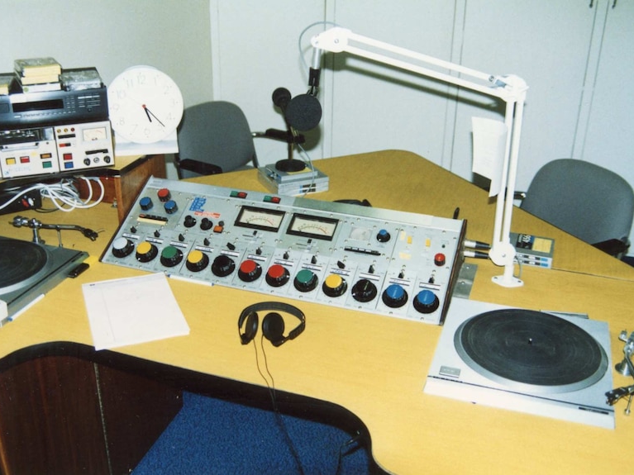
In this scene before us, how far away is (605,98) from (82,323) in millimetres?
2941

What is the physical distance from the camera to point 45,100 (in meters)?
1.87

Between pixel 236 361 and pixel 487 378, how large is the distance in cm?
55

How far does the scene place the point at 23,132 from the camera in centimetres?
188

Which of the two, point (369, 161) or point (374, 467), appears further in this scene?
point (369, 161)

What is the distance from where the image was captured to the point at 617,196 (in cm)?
225

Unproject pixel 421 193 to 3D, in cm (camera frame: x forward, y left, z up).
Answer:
(243, -40, 17)

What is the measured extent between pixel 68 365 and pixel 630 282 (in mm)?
1612

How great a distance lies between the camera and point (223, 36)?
382 centimetres

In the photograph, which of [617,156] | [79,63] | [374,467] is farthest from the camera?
[617,156]

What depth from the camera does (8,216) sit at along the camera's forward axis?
2.08 meters

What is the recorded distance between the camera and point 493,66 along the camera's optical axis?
11.3 ft

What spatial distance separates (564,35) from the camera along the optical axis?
10.8 ft

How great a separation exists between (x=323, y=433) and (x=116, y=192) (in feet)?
3.82

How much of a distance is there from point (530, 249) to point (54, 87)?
153 centimetres

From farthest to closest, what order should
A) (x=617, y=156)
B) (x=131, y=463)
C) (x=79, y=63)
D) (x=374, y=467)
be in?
(x=617, y=156), (x=79, y=63), (x=131, y=463), (x=374, y=467)

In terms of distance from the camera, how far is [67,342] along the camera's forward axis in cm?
147

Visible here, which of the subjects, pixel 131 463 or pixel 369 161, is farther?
pixel 369 161

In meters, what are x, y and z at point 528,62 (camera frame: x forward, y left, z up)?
(3.39, -1.14, 0.94)

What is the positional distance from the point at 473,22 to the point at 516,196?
1246 mm

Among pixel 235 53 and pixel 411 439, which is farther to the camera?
pixel 235 53

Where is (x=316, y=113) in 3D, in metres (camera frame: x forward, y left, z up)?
(1.89, 0.00, 0.37)

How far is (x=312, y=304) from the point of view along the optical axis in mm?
1639
